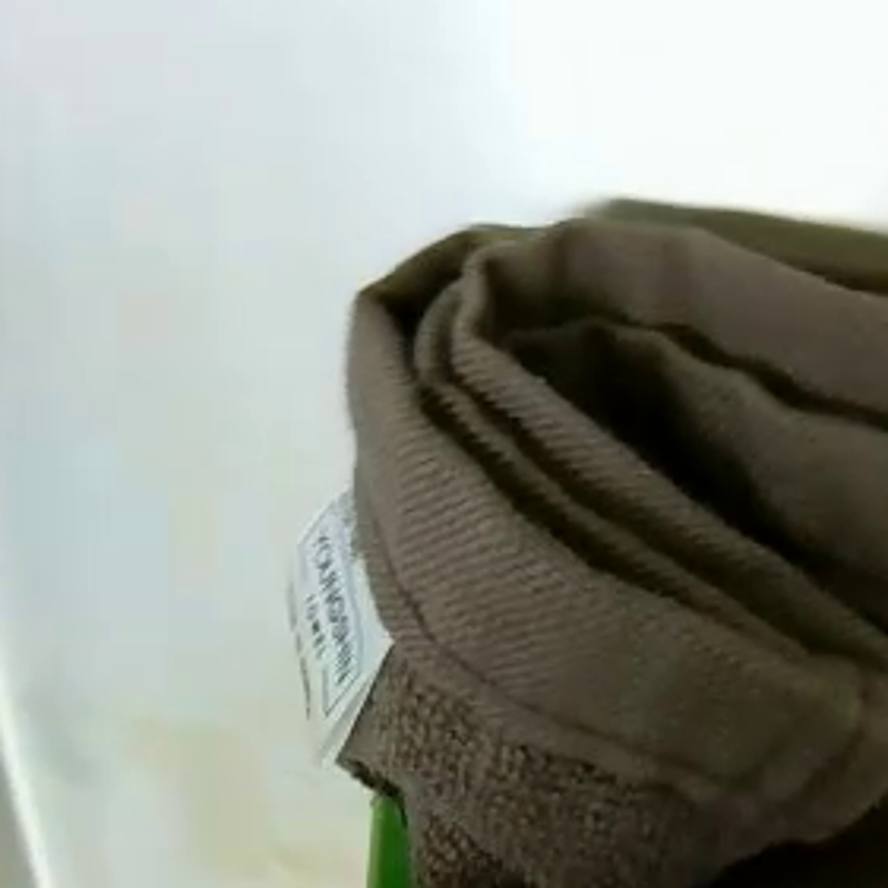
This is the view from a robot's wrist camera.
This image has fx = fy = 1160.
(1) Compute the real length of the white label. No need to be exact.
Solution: It's 23 mm long.
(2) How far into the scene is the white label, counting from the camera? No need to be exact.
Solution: 124 mm from the camera.
